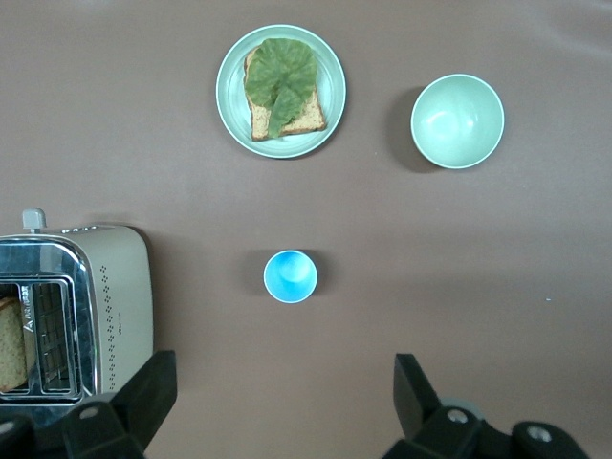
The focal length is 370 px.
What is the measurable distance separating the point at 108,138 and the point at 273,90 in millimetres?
284

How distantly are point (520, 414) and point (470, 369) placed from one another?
0.121 meters

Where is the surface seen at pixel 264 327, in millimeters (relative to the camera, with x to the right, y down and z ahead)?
(-76, 160, 630)

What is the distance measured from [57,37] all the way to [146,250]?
1.196 ft

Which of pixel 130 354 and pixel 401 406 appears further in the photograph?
pixel 130 354

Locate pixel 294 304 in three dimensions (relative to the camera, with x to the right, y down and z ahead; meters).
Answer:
(-0.025, 0.119, 0.624)

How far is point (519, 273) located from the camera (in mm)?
610

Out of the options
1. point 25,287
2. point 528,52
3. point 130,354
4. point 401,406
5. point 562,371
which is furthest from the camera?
point 562,371

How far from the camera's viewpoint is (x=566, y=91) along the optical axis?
0.579 m

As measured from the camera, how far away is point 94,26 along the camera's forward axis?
0.583 m

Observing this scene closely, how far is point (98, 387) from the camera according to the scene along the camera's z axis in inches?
18.33

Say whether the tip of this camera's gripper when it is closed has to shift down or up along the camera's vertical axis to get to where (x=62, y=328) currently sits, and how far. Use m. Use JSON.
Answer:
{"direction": "down", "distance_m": 0.061}

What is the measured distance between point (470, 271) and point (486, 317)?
0.085 m

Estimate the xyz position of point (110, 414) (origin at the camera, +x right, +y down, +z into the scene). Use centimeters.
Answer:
(-5.7, 5.2, 10.5)

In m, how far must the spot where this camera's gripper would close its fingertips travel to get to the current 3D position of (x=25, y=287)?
0.438

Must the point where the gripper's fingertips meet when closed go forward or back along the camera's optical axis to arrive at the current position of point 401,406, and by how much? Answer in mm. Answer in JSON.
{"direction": "back", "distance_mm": 25}

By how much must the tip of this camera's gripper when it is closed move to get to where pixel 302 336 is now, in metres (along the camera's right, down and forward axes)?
(0.000, 0.112, 0.466)

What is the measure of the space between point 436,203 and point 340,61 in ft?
0.894

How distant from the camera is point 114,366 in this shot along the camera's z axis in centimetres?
49.2

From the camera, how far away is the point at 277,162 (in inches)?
23.64

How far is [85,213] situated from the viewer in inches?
24.16

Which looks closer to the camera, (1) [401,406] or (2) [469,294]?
(1) [401,406]

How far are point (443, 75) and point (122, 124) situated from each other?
51.9 cm

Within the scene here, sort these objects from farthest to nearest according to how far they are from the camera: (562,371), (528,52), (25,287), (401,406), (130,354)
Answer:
(562,371), (528,52), (130,354), (25,287), (401,406)

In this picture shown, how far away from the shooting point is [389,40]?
1.895 feet

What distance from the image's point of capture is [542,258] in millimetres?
607

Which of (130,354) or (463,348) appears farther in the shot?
(463,348)
